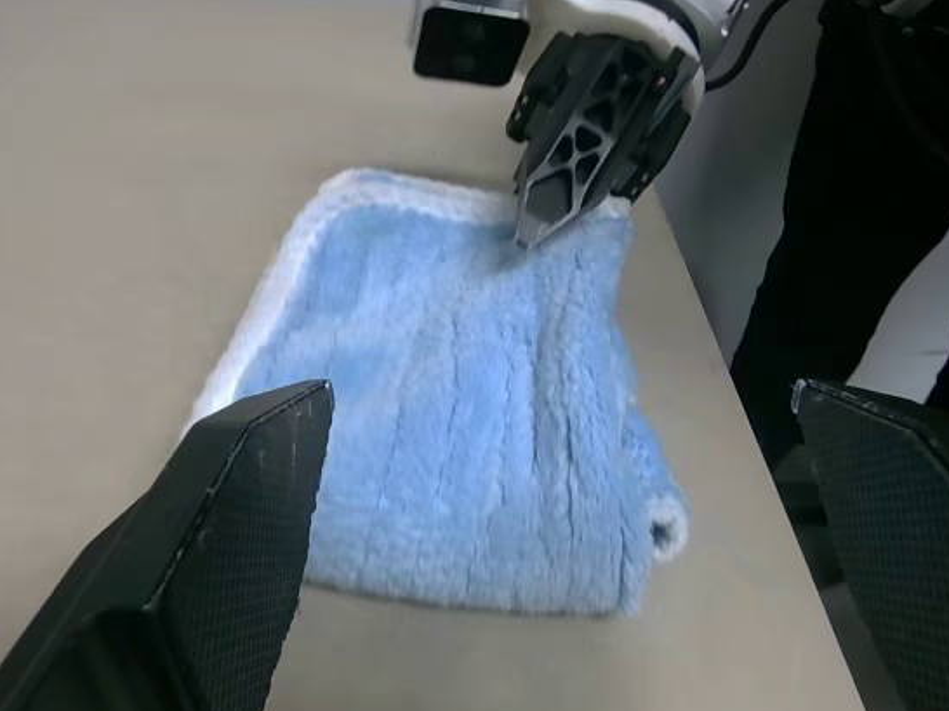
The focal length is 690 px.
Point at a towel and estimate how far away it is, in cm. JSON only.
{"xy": [496, 477], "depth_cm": 18.6}
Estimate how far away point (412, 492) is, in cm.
18.0
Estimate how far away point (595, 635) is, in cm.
16.7
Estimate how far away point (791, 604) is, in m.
0.18
